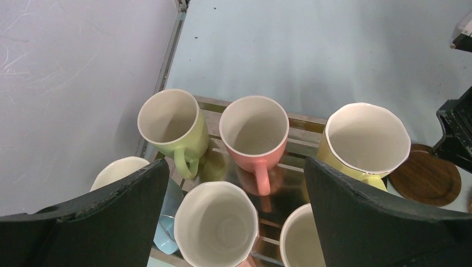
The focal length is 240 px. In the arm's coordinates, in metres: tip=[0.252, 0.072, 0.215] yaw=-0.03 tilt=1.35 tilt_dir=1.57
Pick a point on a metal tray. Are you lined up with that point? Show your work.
Metal tray: pixel (276, 205)
Spot straight below the gripper: (250, 197)
Gap right in the image ≈ 0.025 m
Gap up in the image ≈ 0.012 m (as if seen from straight overhead; perspective puts the point's pixel below the landing spot)
Image right, in the arm's axes = (cos(yaw), sin(yaw)) = (cos(-0.03), sin(-0.03)) = (1.000, -0.030)
Image up, in the arm's axes = (-sin(yaw), cos(yaw)) = (0.030, 1.000)
Move = gap right * image right + gap up * image up = 0.025 * (1.000, -0.030) + 0.012 * (0.030, 1.000) = (0.025, 0.011) m
New position = tip + move = (0.252, 0.072) + (0.025, 0.011) = (0.277, 0.083) m
Distance to move = sqrt(0.025^2 + 0.011^2) = 0.027 m
Lined up (within 0.02 m)? 0.027 >= 0.02, so no
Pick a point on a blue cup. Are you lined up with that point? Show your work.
Blue cup: pixel (164, 239)
Spot straight below the gripper: (250, 197)
Gap right in the image ≈ -0.088 m
Gap up in the image ≈ -0.037 m
Image right, in the arm's axes = (cos(yaw), sin(yaw)) = (cos(-0.03), sin(-0.03)) = (1.000, -0.030)
Image up, in the arm's axes = (-sin(yaw), cos(yaw)) = (0.030, 1.000)
Move = gap right * image right + gap up * image up = -0.088 * (1.000, -0.030) + (-0.037) * (0.030, 1.000) = (-0.089, -0.034) m
New position = tip + move = (0.252, 0.072) + (-0.089, -0.034) = (0.163, 0.038) m
Distance to move = sqrt((-0.089)^2 + (-0.034)^2) = 0.095 m
Lined up (within 0.02 m)? 0.095 >= 0.02, so no
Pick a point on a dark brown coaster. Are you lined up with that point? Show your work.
Dark brown coaster: pixel (425, 179)
Spot straight below the gripper: (250, 197)
Gap right in the image ≈ 0.229 m
Gap up in the image ≈ 0.040 m
Image right, in the arm's axes = (cos(yaw), sin(yaw)) = (cos(-0.03), sin(-0.03)) = (1.000, -0.030)
Image up, in the arm's axes = (-sin(yaw), cos(yaw)) = (0.030, 1.000)
Move = gap right * image right + gap up * image up = 0.229 * (1.000, -0.030) + 0.040 * (0.030, 1.000) = (0.230, 0.033) m
New position = tip + move = (0.252, 0.072) + (0.230, 0.033) = (0.482, 0.105) m
Distance to move = sqrt(0.230^2 + 0.033^2) = 0.232 m
Lined up (within 0.02 m)? 0.232 >= 0.02, so no
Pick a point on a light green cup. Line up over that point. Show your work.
Light green cup: pixel (172, 128)
Spot straight below the gripper: (250, 197)
Gap right in the image ≈ -0.125 m
Gap up in the image ≈ 0.126 m
Image right, in the arm's axes = (cos(yaw), sin(yaw)) = (cos(-0.03), sin(-0.03)) = (1.000, -0.030)
Image up, in the arm's axes = (-sin(yaw), cos(yaw)) = (0.030, 1.000)
Move = gap right * image right + gap up * image up = -0.125 * (1.000, -0.030) + 0.126 * (0.030, 1.000) = (-0.121, 0.130) m
New position = tip + move = (0.252, 0.072) + (-0.121, 0.130) = (0.131, 0.202) m
Distance to move = sqrt((-0.121)^2 + 0.130^2) = 0.178 m
Lined up to begin with (within 0.02 m)? 0.178 >= 0.02, so no
